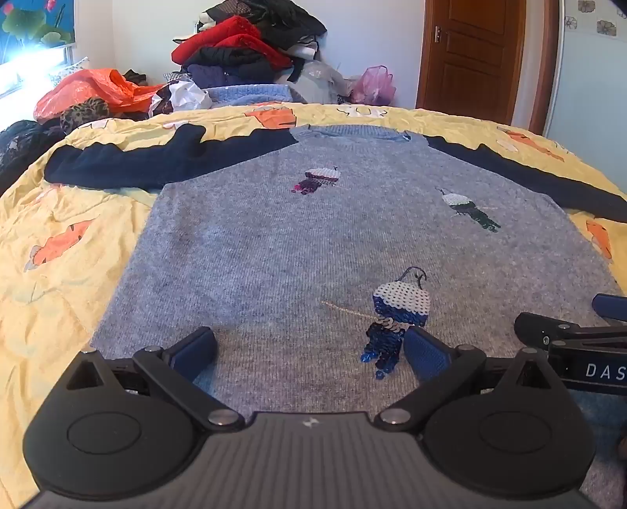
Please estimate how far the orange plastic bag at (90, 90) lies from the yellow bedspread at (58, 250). 73.9 centimeters.
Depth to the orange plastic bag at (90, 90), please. 56.4 centimeters.
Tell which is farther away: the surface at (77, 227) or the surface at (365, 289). The surface at (77, 227).
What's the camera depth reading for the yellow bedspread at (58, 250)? 19.2 centimeters.
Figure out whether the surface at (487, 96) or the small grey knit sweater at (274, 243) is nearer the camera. The small grey knit sweater at (274, 243).
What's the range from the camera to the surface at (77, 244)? 19.7 centimeters.
